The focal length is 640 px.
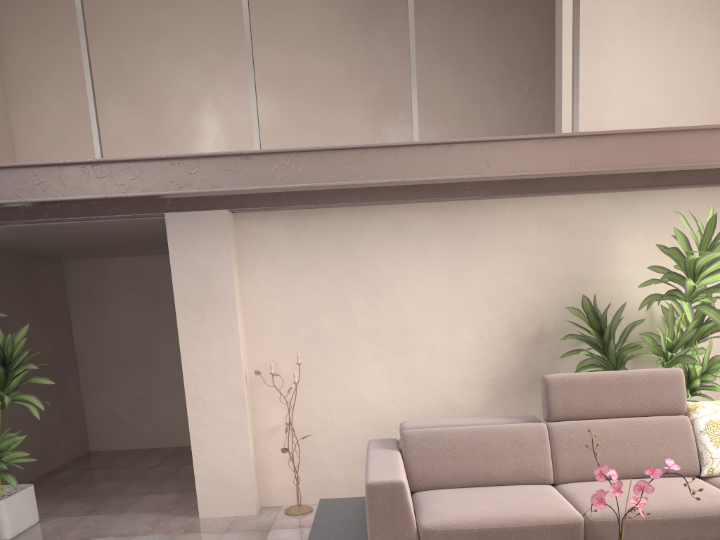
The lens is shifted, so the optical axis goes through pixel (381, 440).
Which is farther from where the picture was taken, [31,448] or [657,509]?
[31,448]

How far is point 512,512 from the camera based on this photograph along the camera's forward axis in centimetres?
299

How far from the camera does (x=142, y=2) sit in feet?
18.3

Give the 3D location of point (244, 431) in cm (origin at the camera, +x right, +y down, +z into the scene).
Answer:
(-93, -6, 432)

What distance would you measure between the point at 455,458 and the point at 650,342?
139cm

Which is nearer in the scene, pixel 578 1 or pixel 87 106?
pixel 578 1

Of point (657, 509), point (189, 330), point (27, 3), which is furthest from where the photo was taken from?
point (27, 3)

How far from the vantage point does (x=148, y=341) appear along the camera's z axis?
6753 millimetres

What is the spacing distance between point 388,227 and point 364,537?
216 cm

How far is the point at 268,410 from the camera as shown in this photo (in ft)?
14.7

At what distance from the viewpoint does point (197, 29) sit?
5630 millimetres

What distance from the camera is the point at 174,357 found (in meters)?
6.79

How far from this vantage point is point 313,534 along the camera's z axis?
3.30 m

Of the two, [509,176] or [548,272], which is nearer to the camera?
[509,176]

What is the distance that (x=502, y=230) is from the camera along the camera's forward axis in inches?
167

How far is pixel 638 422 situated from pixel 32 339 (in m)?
5.34

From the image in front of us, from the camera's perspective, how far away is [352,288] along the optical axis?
4313 millimetres

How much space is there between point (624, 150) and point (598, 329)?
3.40 feet

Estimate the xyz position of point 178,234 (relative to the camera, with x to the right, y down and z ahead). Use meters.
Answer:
(-1.29, -1.31, 4.06)

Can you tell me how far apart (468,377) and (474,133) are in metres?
2.74

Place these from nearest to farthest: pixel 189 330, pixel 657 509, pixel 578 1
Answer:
pixel 657 509, pixel 578 1, pixel 189 330

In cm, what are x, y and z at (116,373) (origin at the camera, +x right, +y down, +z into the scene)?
(-284, -71, 682)

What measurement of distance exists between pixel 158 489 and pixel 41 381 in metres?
1.41
